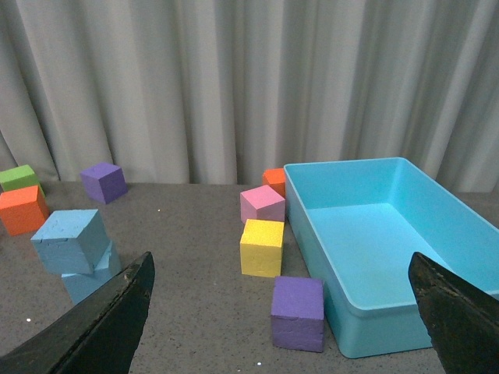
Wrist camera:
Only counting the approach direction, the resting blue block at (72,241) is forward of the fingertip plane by 8.1 inches.
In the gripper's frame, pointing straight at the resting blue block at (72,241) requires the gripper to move down.
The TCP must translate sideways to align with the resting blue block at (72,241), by 8.5 inches left.
